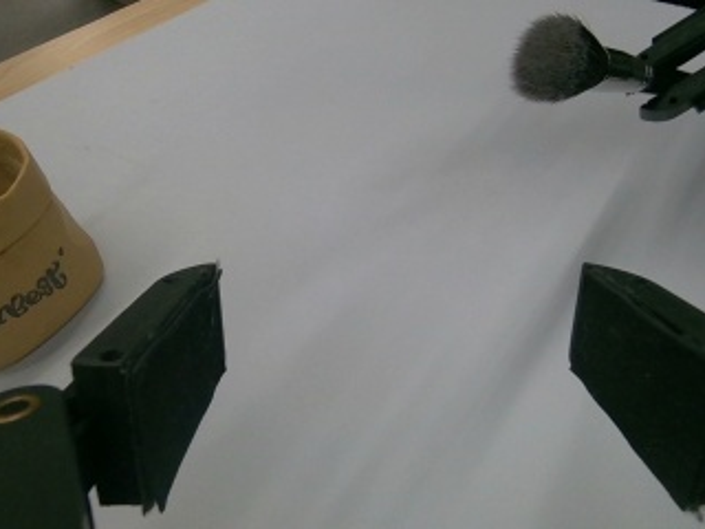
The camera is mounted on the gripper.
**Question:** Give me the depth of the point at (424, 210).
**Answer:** 28 cm

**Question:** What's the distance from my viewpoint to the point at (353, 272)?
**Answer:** 25 cm

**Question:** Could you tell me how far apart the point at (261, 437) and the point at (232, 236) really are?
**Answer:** 11 cm

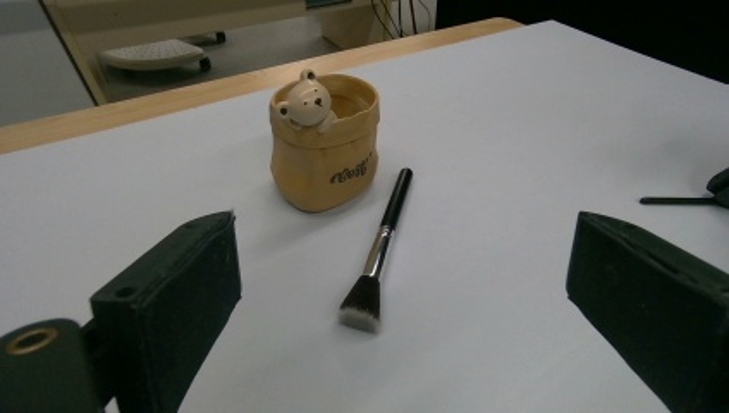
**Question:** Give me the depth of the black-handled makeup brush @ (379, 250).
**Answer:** 25 cm

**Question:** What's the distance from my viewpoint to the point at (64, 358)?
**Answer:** 5 cm

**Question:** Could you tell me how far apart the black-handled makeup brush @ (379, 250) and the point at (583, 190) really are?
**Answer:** 20 cm

